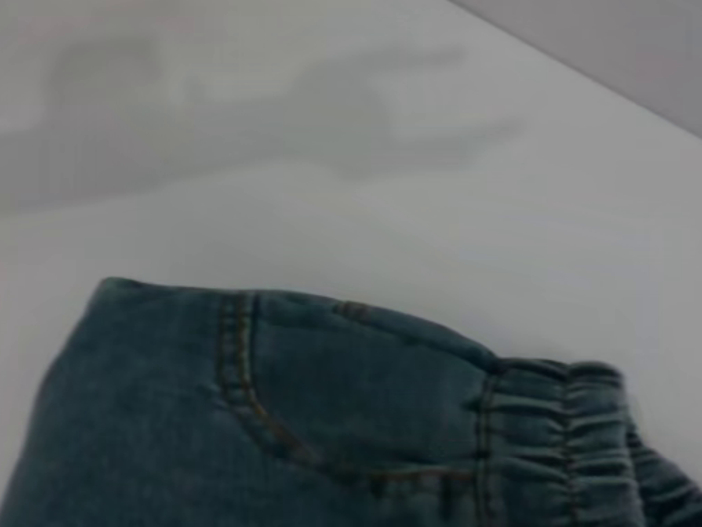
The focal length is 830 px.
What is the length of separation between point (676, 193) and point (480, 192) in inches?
3.23

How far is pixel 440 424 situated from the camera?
0.277m

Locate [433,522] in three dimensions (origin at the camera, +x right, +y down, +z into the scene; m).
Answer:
(0.026, 0.080, 0.259)

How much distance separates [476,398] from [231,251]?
0.402 feet

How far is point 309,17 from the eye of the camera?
458 mm

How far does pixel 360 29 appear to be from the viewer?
44.8cm

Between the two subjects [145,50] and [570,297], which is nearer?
[570,297]

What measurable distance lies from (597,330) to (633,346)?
14mm

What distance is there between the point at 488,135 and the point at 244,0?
177 millimetres

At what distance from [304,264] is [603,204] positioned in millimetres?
128

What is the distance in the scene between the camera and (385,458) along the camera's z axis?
272mm

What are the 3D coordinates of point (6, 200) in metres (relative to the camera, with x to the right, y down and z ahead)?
(-0.151, -0.028, 0.375)

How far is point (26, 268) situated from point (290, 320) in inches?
4.61

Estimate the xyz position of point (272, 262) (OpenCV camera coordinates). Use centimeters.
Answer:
(-3.2, 0.0, 34.1)

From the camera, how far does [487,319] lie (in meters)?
0.314

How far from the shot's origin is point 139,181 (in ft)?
1.243

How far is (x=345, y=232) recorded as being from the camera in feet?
1.147

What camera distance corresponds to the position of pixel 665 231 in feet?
1.106

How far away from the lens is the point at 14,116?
1.363 ft
